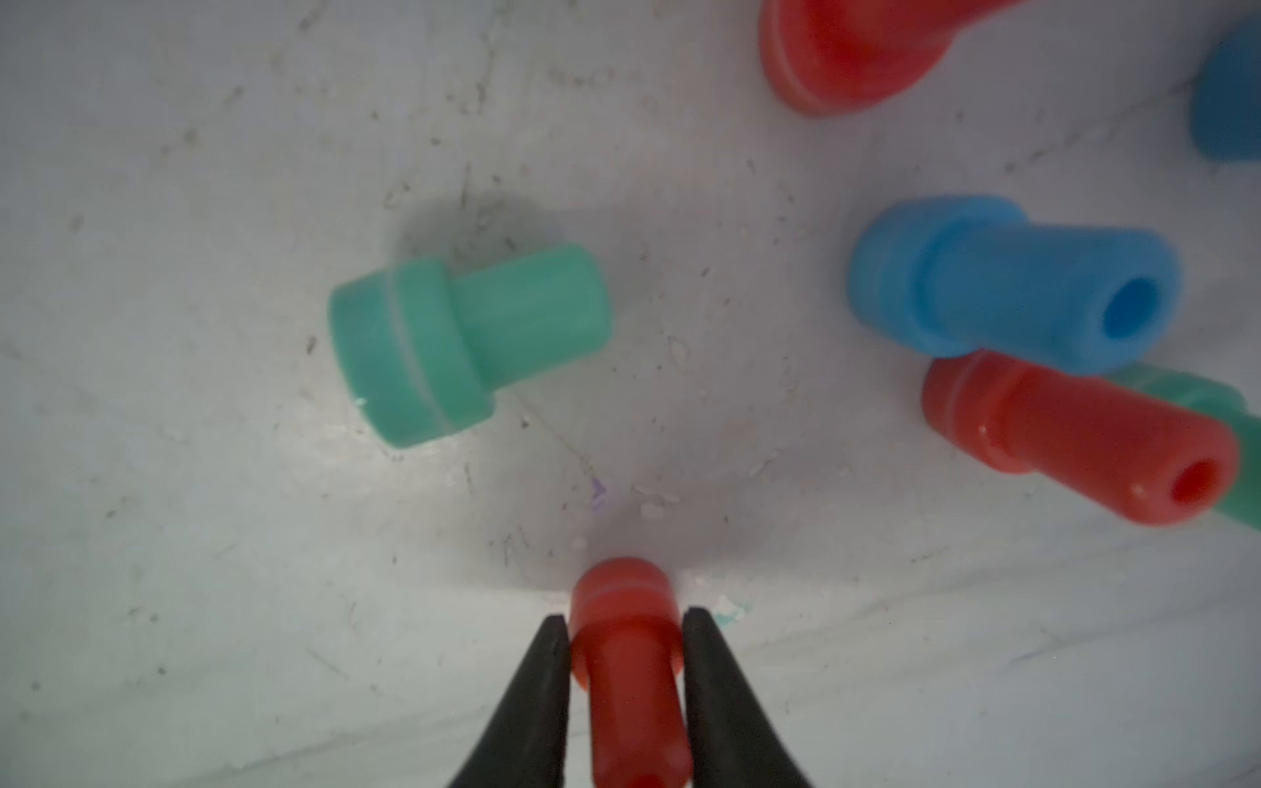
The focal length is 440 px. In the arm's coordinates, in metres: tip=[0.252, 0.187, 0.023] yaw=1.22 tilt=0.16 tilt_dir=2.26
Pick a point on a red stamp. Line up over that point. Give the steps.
Red stamp: at (624, 656)
Where the gripper would land: (626, 636)
Offset right in the image ≈ -0.001 m
Offset up in the image ≈ 0.007 m (measured in the arm's xy plane; from this camera angle, the point appears below the landing spot)
Image right, in the arm's axes = (cos(yaw), sin(yaw)) = (cos(1.22), sin(1.22)) = (0.344, 0.939)
Image up, in the arm's axes = (-sin(yaw), cos(yaw)) = (-0.939, 0.344)
Move = offset right × image right + offset up × image up = -0.001 × (0.344, 0.939) + 0.007 × (-0.939, 0.344) = (-0.007, 0.001) m
Target = tip + move = (0.252, 0.187) + (-0.007, 0.001) = (0.245, 0.188) m
Distance to move = √((-0.007)² + 0.001²) = 0.007 m
Lined up to begin with (within 0.02 m)? 0.007 < 0.02, so yes
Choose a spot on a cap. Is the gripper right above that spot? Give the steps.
Cap: at (624, 572)
Where the gripper would land: (626, 636)
Offset right in the image ≈ 0.000 m
Offset up in the image ≈ 0.008 m
Image right, in the arm's axes = (cos(yaw), sin(yaw)) = (cos(1.22), sin(1.22)) = (0.344, 0.939)
Image up, in the arm's axes = (-sin(yaw), cos(yaw)) = (-0.939, 0.344)
Move = offset right × image right + offset up × image up = 0.000 × (0.344, 0.939) + 0.008 × (-0.939, 0.344) = (-0.008, 0.003) m
Target = tip + move = (0.252, 0.187) + (-0.008, 0.003) = (0.244, 0.190) m
Distance to move = √((-0.008)² + 0.003²) = 0.009 m
Lined up (within 0.02 m)? 0.009 < 0.02, so yes
